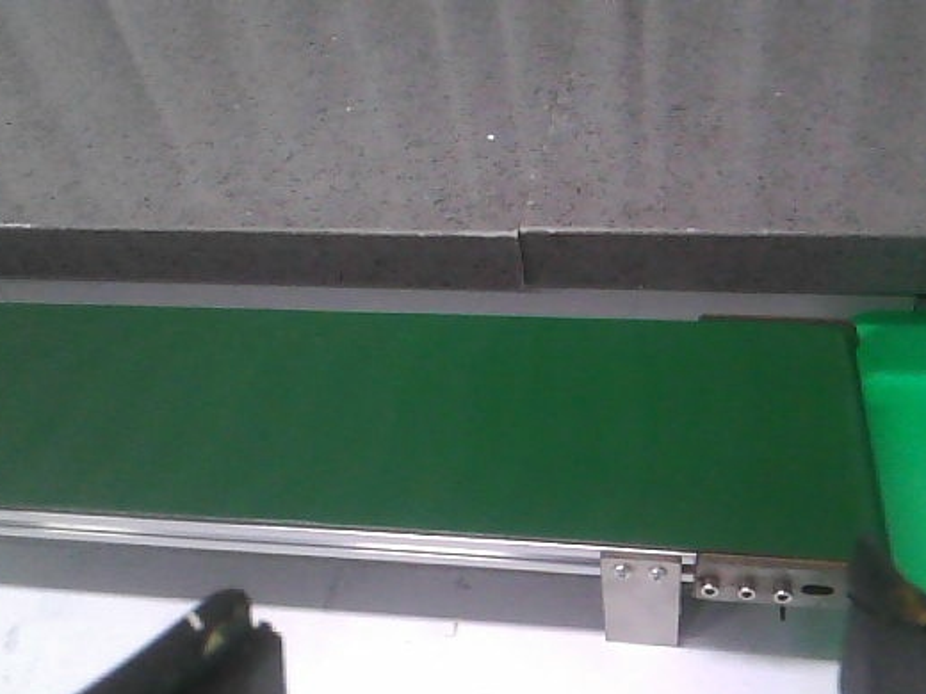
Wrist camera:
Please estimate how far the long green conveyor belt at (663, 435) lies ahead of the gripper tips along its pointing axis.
279mm
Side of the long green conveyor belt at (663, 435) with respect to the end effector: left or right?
Right
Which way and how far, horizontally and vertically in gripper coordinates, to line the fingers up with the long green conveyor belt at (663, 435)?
Right 53mm; down 84mm
